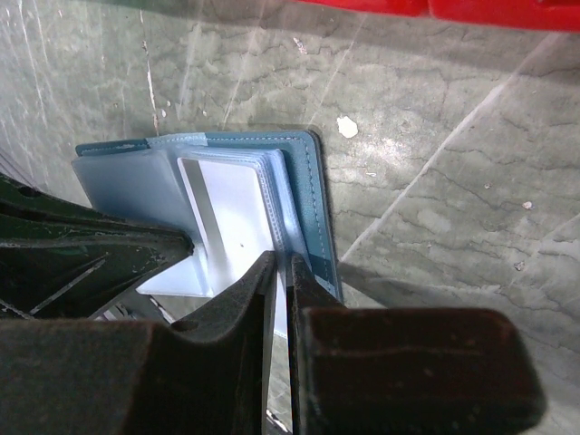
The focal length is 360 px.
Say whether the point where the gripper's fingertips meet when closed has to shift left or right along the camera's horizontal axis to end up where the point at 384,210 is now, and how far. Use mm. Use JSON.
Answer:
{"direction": "right", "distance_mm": 32}

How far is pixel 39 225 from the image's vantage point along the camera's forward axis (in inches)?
6.41

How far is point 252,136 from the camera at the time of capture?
142mm

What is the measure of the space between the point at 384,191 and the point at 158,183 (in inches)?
4.67

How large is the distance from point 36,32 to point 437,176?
0.293 m

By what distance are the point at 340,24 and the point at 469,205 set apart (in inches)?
2.48

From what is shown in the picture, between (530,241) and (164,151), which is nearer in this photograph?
(530,241)

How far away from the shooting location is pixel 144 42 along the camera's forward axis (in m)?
0.168

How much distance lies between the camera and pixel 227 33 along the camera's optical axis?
0.430 ft

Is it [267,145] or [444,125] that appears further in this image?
[267,145]

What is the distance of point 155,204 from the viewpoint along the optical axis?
0.624ft

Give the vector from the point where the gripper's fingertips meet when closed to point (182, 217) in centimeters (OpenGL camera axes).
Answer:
(-5.7, 1.5, -3.7)

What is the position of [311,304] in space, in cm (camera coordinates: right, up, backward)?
(0.4, -2.2, -8.8)

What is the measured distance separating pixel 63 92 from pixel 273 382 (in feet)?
0.843

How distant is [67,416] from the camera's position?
0.028m

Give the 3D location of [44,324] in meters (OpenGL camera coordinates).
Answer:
(-0.024, -0.010, -0.034)

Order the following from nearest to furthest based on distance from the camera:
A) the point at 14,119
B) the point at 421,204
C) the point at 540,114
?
1. the point at 540,114
2. the point at 421,204
3. the point at 14,119

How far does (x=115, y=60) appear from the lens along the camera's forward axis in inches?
7.59

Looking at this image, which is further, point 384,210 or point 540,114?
point 384,210

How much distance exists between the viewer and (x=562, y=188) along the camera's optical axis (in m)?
0.083

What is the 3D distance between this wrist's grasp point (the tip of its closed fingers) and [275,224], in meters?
0.017

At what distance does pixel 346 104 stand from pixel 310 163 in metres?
0.025

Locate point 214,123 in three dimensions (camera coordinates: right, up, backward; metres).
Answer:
(-0.037, 0.041, -0.159)

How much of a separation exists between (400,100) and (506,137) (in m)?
0.029

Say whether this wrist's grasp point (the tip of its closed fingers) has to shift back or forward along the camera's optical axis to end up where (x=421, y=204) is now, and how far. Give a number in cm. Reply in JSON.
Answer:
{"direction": "back", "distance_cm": 4.1}

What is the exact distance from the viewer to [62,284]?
6.78 inches

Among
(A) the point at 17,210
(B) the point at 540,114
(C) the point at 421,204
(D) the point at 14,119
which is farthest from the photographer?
(D) the point at 14,119
